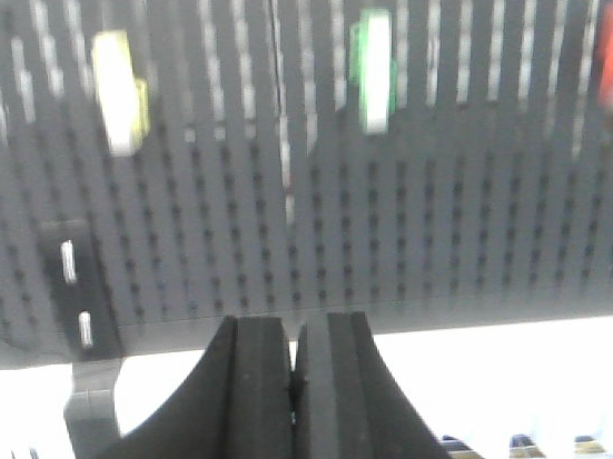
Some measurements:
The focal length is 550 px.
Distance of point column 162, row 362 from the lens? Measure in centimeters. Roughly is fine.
~33 cm.
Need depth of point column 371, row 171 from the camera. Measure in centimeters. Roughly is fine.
~30 cm.
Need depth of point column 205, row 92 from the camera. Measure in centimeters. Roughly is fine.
~28 cm.
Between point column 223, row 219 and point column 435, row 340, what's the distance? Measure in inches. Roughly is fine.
~6 in.
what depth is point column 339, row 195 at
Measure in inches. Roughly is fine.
~12 in.
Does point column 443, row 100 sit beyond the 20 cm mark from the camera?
Yes.
